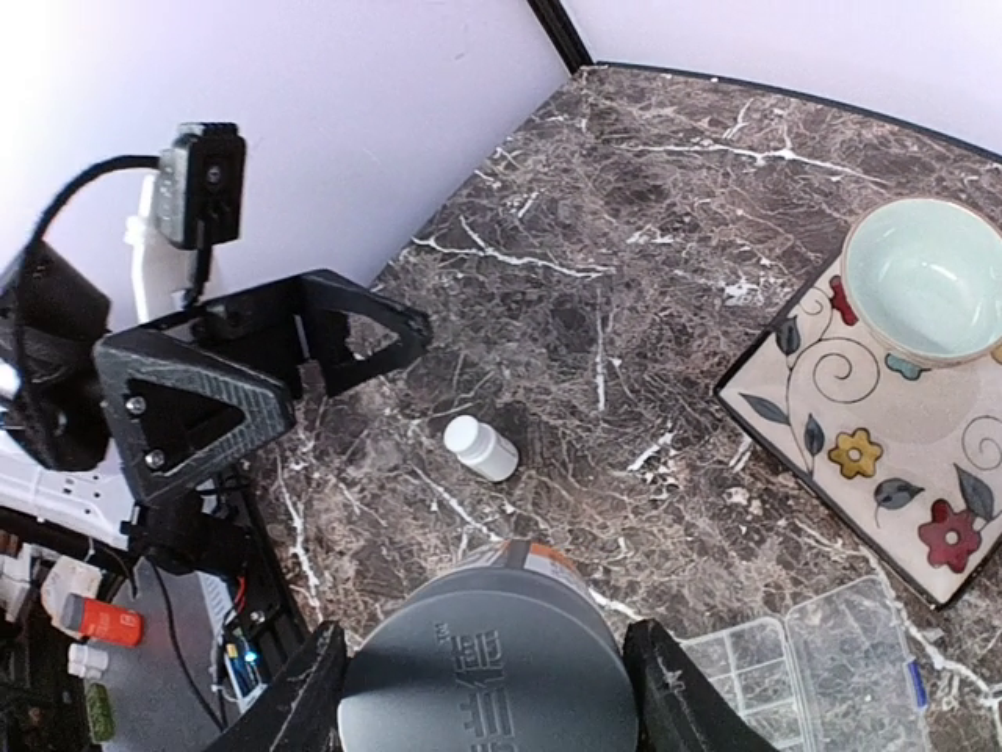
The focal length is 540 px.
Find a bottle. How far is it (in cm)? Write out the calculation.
Pixel: (475, 442)
Endpoints: (469, 465), (493, 430)
Size in pixels = √((493 − 469)² + (465 − 430)²) = 42 px
Actual size ≈ 3.0 cm
Distance from the camera = focal length × actual size ÷ size in pixels = 540 × 3.0 ÷ 42 = 38.6 cm
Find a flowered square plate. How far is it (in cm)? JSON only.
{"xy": [893, 439], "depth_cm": 26.1}
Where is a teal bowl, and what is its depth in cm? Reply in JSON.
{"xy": [919, 257], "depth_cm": 26.1}
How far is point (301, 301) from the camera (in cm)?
25.8
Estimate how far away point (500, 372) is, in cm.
46.9
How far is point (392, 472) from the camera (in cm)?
47.9
